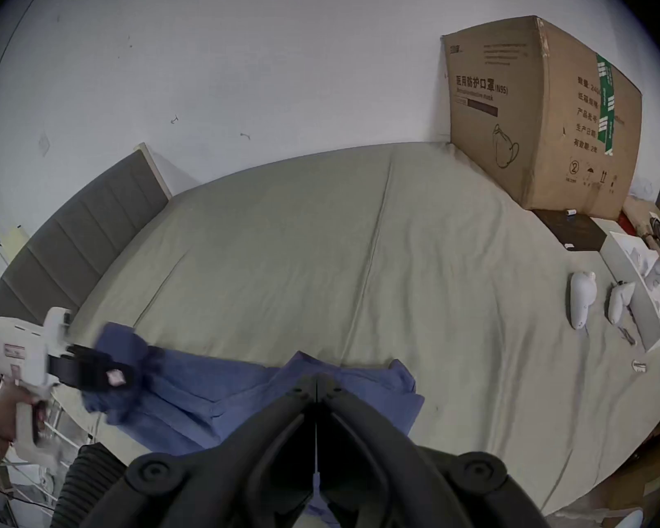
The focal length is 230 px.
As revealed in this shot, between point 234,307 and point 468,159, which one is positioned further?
point 468,159

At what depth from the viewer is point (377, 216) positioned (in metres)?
0.506

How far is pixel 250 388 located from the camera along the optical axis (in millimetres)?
263

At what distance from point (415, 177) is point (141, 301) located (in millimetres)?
821

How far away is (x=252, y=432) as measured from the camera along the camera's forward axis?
0.189 ft

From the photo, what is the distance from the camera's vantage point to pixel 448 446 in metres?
0.181

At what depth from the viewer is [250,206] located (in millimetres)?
682

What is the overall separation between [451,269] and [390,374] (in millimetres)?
212

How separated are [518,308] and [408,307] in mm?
183

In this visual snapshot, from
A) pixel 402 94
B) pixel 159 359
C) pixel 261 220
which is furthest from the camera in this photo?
pixel 402 94

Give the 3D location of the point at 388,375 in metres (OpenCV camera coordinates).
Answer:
(0.071, 0.130, 0.248)

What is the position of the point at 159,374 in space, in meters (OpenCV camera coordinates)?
(-0.283, 0.181, 0.288)

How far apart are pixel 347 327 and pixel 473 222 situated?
36.1 cm

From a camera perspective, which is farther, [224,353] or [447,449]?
[224,353]

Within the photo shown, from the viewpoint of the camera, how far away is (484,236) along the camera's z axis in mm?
404

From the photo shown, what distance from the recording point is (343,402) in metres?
0.077

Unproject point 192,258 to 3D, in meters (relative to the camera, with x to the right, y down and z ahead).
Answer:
(-0.355, -0.019, 0.535)

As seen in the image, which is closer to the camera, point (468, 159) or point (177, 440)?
point (177, 440)

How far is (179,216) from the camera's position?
0.807 m

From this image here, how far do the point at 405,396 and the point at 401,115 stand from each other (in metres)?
1.031

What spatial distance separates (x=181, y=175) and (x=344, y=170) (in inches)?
36.52

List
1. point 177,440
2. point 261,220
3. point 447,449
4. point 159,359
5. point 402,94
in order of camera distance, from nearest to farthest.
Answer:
point 447,449, point 177,440, point 159,359, point 261,220, point 402,94

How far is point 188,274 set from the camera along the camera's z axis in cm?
48.7
